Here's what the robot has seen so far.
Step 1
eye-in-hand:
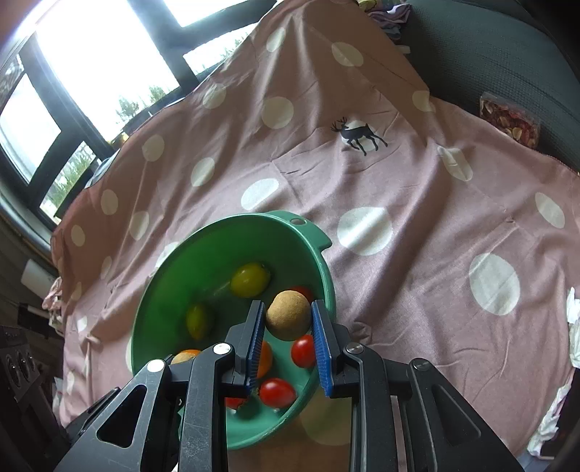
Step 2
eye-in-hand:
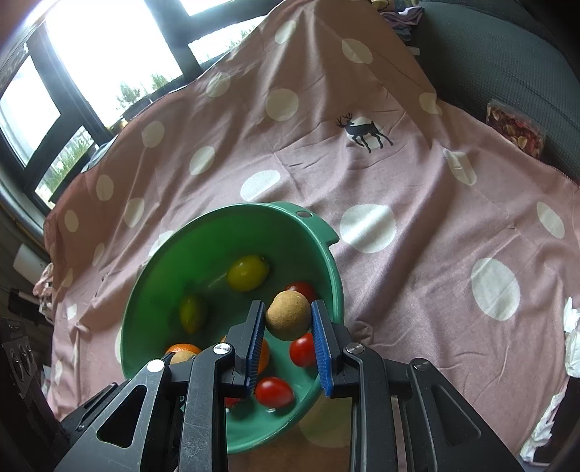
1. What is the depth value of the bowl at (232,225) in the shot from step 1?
21.6 cm
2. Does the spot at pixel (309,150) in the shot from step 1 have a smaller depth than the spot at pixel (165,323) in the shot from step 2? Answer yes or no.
No
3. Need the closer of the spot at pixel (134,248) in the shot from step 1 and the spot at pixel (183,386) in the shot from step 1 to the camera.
The spot at pixel (183,386) in the shot from step 1
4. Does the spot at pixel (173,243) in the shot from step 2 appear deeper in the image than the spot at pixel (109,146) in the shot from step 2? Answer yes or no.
No
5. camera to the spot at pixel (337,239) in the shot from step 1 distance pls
24.7 cm
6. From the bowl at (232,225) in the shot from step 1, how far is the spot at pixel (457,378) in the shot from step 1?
25.3 cm
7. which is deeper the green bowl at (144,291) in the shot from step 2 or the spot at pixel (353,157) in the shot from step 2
The spot at pixel (353,157) in the shot from step 2
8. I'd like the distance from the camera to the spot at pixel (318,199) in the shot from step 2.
27.6 cm
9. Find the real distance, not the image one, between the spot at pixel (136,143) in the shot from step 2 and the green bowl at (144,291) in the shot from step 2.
44.1 cm
